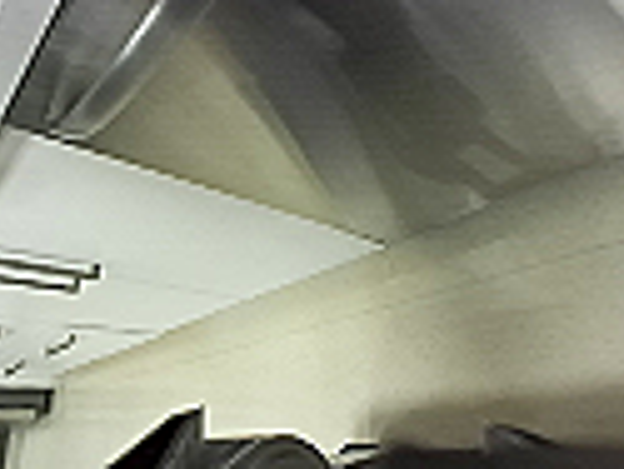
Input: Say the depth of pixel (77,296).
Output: approx. 107.2 centimeters
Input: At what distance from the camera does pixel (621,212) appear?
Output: approx. 78.0 centimeters
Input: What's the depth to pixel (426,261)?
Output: approx. 99.1 centimeters
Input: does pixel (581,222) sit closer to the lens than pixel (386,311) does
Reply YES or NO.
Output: YES
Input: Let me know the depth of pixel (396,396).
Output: approx. 96.8 centimeters
